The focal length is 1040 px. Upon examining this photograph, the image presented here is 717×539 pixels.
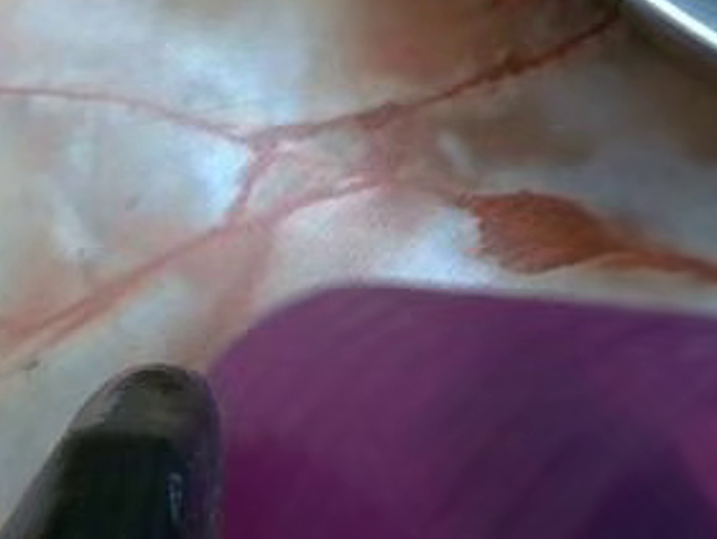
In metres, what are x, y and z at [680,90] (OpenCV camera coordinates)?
(0.054, -0.030, 0.181)

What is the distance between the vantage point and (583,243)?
17.2 cm

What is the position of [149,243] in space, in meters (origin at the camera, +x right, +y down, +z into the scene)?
(-0.035, -0.004, 0.170)

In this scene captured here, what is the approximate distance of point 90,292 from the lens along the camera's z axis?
0.17m

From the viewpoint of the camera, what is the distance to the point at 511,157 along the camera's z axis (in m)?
0.18

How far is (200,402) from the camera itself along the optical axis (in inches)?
3.70

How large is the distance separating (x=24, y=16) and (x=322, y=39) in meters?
0.05

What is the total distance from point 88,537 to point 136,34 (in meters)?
0.14

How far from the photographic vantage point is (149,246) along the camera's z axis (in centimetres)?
17.0

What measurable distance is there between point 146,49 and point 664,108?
0.293ft

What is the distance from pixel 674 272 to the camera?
0.17 metres

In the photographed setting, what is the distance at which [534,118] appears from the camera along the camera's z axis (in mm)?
179

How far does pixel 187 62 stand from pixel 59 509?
0.414ft

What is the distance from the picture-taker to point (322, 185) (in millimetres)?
174

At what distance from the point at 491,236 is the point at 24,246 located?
0.08 metres

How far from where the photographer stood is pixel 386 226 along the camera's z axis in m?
0.17

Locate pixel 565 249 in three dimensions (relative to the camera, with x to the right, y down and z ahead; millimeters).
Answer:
(33, -3, 171)

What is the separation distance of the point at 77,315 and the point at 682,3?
0.10 meters
